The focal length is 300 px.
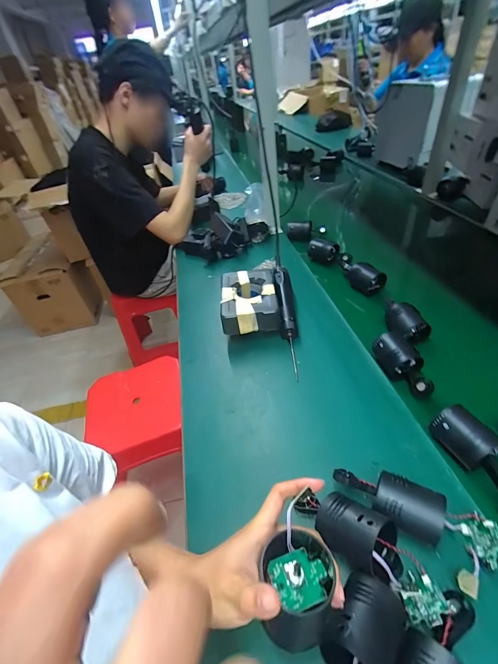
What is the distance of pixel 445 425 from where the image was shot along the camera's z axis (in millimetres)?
400

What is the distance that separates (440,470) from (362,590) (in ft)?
0.63

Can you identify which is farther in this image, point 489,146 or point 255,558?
point 489,146

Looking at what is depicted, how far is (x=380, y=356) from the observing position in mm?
532

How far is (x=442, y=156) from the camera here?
3.347 feet

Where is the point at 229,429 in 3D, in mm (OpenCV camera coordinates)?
(-31, 152, 474)

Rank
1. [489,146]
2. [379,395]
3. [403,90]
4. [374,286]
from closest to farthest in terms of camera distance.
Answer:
[379,395] → [374,286] → [489,146] → [403,90]

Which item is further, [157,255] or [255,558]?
[157,255]

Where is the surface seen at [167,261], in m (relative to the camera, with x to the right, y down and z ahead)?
(-0.319, -0.277, 1.189)

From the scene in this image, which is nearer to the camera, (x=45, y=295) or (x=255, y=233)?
(x=255, y=233)

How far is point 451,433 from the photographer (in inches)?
15.46

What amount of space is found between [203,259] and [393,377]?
23.84 inches

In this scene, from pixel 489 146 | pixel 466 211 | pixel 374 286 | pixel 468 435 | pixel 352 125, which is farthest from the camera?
pixel 352 125

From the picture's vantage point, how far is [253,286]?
64.9 centimetres

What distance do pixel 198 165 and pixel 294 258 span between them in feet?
1.78

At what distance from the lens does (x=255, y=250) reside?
916 mm

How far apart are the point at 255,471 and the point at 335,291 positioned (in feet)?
1.90

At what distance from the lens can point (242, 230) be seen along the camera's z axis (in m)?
0.92

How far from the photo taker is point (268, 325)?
58.9cm

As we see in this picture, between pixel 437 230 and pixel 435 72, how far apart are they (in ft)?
2.36

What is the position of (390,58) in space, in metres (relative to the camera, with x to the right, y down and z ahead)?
(0.878, -1.700, 1.890)

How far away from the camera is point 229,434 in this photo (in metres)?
0.47

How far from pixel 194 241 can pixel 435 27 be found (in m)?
1.96
